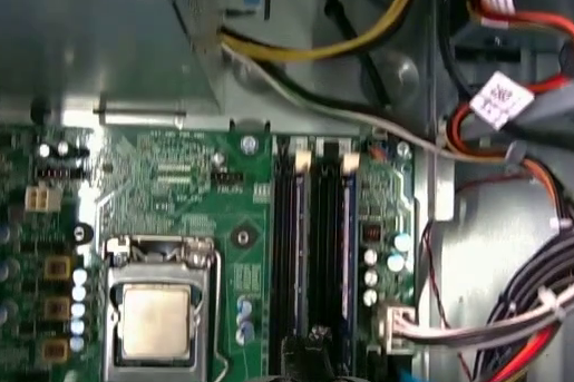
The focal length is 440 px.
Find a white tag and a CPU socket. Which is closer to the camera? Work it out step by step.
White tag: pixel (503, 98), depth ≈ 13.8 cm
CPU socket: pixel (156, 342), depth ≈ 19.6 cm
Depths: 13.8 < 19.6
Closer: white tag
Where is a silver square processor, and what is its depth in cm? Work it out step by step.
Pixel: (156, 312)
Edge pixels: (154, 284), (154, 359)
Span in the image = 359 − 284 = 75 px
True span ≈ 3.3 cm
Depth = focal length × true span ÷ span in the image = 440 × 3.3 ÷ 75 = 19.4 cm
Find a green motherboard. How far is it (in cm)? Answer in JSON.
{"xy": [104, 276], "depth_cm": 19.9}
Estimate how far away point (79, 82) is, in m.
0.16
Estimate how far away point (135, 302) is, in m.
0.20
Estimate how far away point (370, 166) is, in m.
0.21
